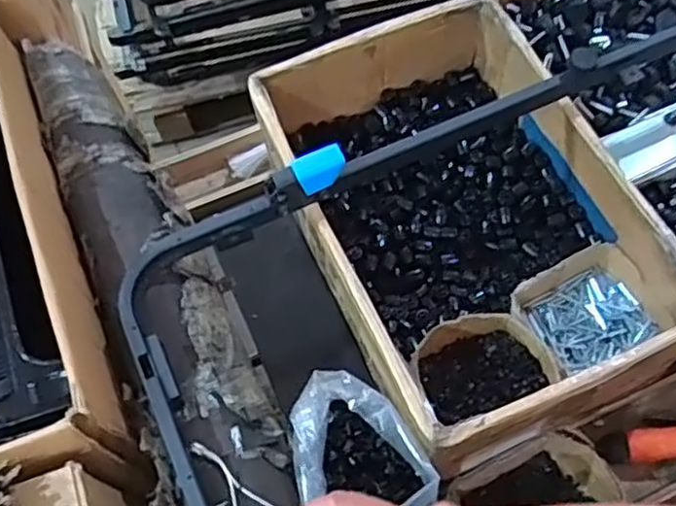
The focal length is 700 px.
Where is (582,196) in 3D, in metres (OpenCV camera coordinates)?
(0.315, -0.069, 0.896)

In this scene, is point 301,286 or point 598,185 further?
point 301,286

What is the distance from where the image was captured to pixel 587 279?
34.95 inches

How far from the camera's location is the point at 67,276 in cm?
74.7

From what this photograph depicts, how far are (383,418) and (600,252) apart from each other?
1.222 ft

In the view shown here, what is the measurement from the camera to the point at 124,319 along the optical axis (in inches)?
27.44

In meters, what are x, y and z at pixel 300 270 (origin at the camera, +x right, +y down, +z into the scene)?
(-0.052, 0.029, 1.019)

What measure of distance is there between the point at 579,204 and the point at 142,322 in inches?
22.00

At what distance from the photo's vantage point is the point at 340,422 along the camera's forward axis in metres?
0.74

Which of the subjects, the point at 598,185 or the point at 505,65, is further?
the point at 505,65

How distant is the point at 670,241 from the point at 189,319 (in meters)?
0.52

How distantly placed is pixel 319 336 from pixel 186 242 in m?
0.34

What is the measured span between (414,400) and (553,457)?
0.852 feet

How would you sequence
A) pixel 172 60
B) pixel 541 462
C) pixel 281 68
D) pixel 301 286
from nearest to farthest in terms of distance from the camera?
pixel 541 462, pixel 281 68, pixel 301 286, pixel 172 60

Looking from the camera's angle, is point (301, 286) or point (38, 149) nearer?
point (38, 149)

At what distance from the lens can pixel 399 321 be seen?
0.88 m

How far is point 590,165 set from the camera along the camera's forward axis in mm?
849

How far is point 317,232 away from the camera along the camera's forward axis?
31.21 inches

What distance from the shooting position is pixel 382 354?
71.4 centimetres

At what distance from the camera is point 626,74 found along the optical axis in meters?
0.82

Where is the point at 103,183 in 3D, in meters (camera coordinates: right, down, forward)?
(-0.265, -0.076, 0.826)

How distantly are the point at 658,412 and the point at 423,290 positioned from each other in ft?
1.13

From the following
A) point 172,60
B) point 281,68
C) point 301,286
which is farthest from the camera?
point 172,60
